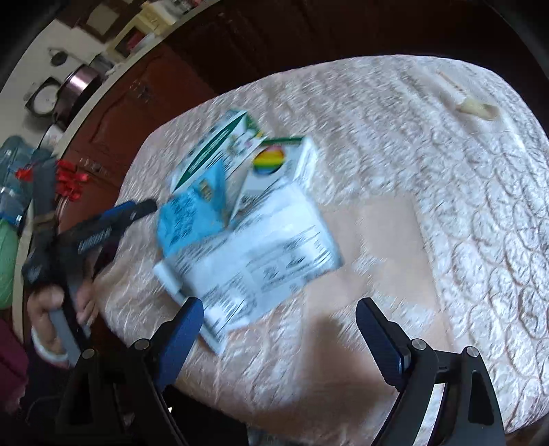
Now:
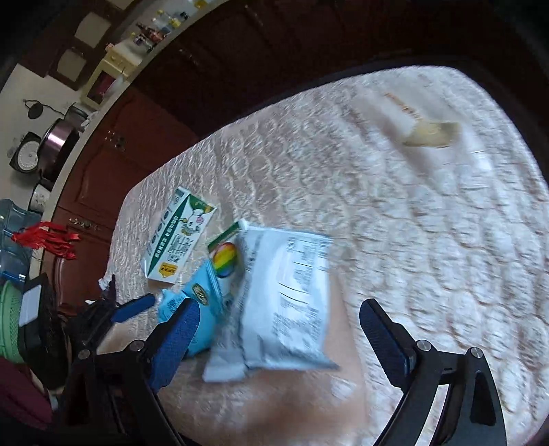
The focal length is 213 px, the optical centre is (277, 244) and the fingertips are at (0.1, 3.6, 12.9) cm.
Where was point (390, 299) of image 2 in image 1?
[456, 224]
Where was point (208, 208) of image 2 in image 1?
[260, 133]
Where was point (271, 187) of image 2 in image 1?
[334, 119]
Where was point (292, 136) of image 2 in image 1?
[354, 85]
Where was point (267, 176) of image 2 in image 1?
[328, 110]
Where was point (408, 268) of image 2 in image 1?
[468, 201]
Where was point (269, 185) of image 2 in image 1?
[332, 118]
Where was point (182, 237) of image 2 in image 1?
[225, 155]
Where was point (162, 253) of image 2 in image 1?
[197, 169]
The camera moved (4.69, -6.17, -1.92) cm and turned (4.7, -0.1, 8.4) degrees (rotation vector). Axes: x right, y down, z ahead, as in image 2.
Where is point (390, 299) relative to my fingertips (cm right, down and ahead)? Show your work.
Same point in image 1: (456, 224)
Lens distortion: too large to triangulate
Depth ≈ 12.9 cm
Right of the camera ≈ 7.9 cm
Down from the camera ≈ 3.8 cm
From the fingertips = (right, down, depth) − fingertips = (7.9, 3.8, 12.9) − (0.1, 3.6, 12.9) = (7.8, 0.2, 0.0) cm
Would closing now pinch that exact spot? no
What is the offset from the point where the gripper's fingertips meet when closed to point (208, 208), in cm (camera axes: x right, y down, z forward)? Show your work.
Same point in image 1: (260, 133)
Lens distortion: too large to triangulate
Depth ≈ 24.0 cm
Right of the camera ≈ -8.2 cm
Down from the camera ≈ -4.3 cm
From the fingertips = (right, down, depth) − fingertips = (-8.2, -4.3, 24.0) − (0.1, 3.6, 12.9) = (-8.3, -7.9, 11.1) cm
Would closing now pinch that exact spot? no
